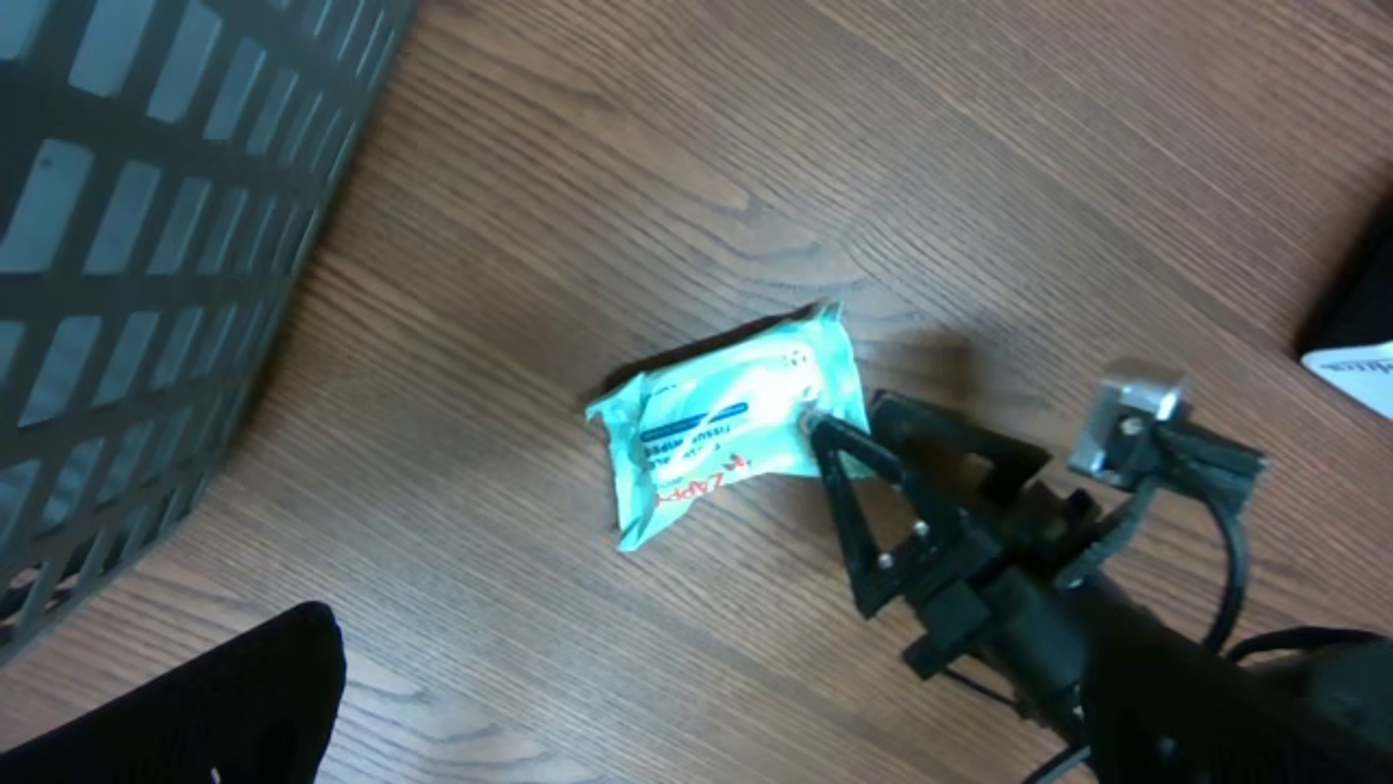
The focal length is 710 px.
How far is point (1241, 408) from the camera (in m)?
0.37
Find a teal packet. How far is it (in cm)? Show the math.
Location: (704, 417)
Edges: (613, 470), (858, 379)
Apparent size = √((858 − 613)² + (470 − 379)²) = 261 px
Real size ≈ 12.1 cm
Depth = focal length × real size ÷ apparent size = 710 × 12.1 ÷ 261 = 32.9 cm
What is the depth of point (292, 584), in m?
0.33
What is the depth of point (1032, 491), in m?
0.28
